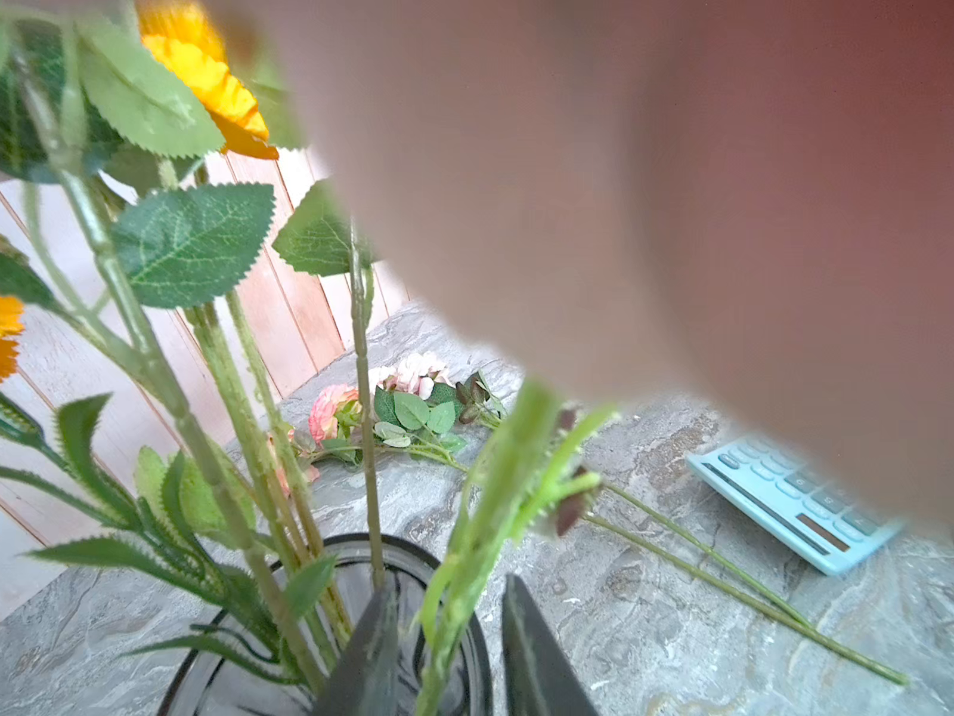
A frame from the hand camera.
Report the depth value at the light blue calculator. (Unit: cm) No need to be exact. Tell me briefly.
Answer:
33 cm from the camera.
Looking down the gripper's axis, how far ahead of the tips is the pale green stem at (692, 570), in cm? No need to be exact. Tell me briefly.
Answer:
About 15 cm along the axis.
How far is the vase displaced sideways from the gripper fingers, in cm? No need to be exact. Tell me briefly.
Answer:
7 cm to the left, approximately.
teleop check: sideways distance from claw to the light blue calculator, in cm? No need to be exact. Tell me briefly.
Answer:
28 cm to the right to line up with the light blue calculator.
Which vertical way does the arm shift, in its camera's picture, to aim straight at the vase? Tell me briefly.
Answer:
I'd say down.
Estimate how far the pale green stem at (692, 570) sits to the left or right of the gripper tips. (Unit: cm) No need to be exact. Tell me briefly.
Answer:
20 cm to the right to line up with the pale green stem at (692, 570).
How far from the camera would you say the vase is, in cm? No need to be exact. Tell me briefly.
Answer:
It's roughly 13 cm from the lens.
